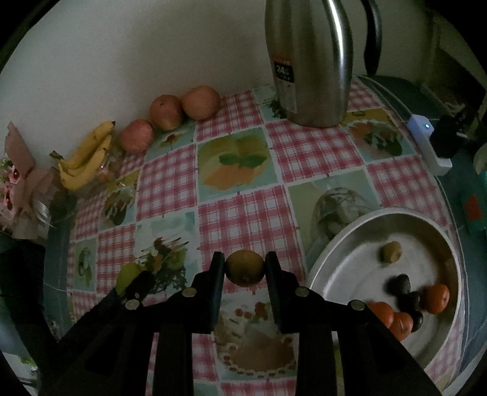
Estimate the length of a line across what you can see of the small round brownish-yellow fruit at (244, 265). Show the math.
Actual span ≈ 2.5 cm
Edge pixels: (244, 249), (244, 287)
Span in pixels = 287 - 249 = 38 px
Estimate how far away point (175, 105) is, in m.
0.312
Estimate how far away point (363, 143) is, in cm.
22.9
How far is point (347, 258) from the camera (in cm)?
17.9
